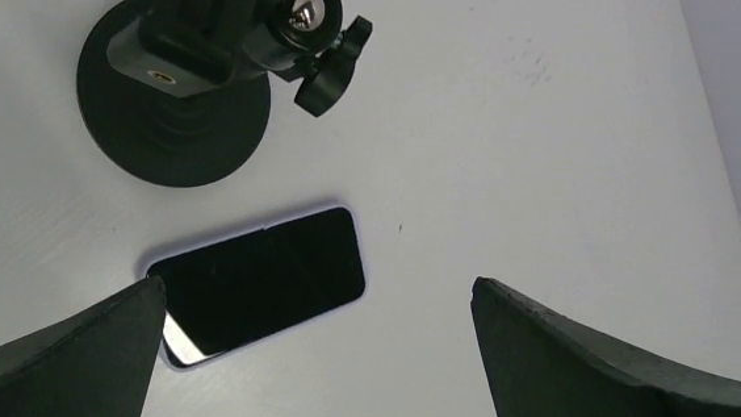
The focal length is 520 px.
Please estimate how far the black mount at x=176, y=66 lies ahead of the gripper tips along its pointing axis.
0.028m
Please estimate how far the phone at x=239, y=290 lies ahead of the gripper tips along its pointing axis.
0.099m
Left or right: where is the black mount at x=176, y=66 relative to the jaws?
left
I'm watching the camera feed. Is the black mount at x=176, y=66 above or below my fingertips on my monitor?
above
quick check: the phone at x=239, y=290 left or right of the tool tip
left
